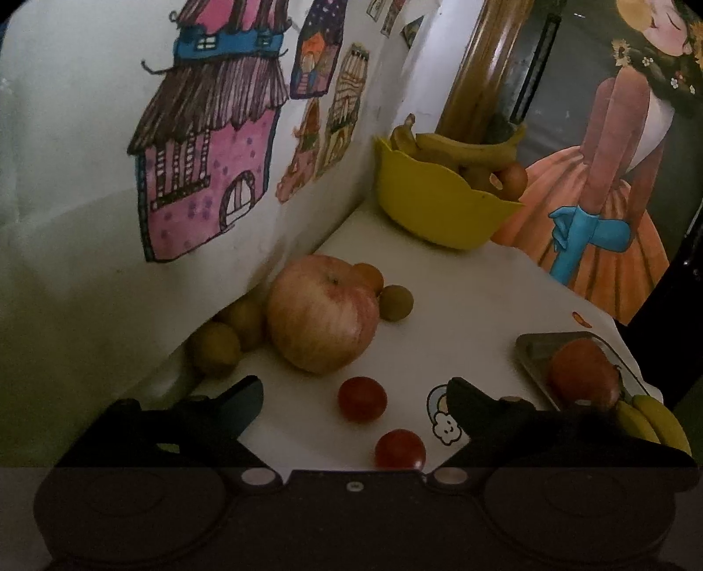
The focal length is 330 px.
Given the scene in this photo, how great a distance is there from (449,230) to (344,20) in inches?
11.11

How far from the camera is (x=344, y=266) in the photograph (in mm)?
190

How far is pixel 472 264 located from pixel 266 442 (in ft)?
1.165

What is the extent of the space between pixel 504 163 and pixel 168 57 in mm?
393

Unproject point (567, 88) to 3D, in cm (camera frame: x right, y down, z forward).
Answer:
(48.6, -49.1, 51.2)

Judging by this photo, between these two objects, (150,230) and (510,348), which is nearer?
(150,230)

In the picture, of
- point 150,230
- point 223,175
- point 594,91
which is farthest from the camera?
point 594,91

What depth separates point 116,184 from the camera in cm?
6.6

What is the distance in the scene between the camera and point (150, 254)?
0.296ft

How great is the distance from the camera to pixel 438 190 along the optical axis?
0.340m

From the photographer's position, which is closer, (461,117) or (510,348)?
(510,348)

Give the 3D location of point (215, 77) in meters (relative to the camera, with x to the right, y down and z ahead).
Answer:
(-0.044, -0.072, 0.080)

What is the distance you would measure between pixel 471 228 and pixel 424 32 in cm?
32.2

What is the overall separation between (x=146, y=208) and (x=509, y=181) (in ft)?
1.358

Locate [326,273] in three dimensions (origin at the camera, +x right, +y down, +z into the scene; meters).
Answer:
(-0.015, -0.016, 0.176)

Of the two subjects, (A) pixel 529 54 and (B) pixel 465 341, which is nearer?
(B) pixel 465 341

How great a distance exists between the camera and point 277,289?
0.167m

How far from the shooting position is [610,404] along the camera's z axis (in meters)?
0.201

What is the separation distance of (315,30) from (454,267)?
31.8 cm

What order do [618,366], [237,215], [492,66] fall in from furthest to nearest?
1. [492,66]
2. [618,366]
3. [237,215]

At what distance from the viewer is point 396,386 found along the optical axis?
8.00 inches

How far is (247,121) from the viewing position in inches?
4.27

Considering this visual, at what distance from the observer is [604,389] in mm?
202
